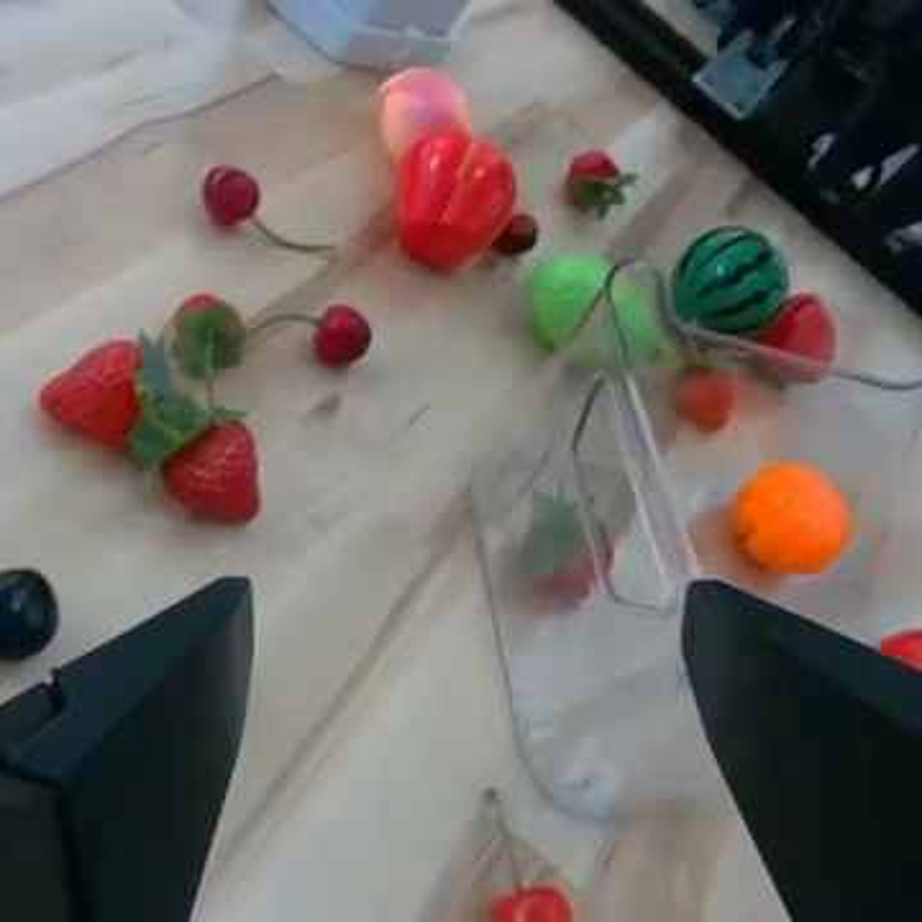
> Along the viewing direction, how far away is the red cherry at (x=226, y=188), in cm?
It's roughly 33.9 centimetres from the lens.
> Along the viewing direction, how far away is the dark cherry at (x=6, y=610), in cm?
It's roughly 21.6 centimetres from the lens.
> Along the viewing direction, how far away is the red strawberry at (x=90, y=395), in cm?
It's roughly 25.7 centimetres from the lens.
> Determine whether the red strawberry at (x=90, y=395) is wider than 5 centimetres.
No
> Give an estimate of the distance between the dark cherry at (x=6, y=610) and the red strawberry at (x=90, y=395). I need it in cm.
Looks like 7.3 centimetres.
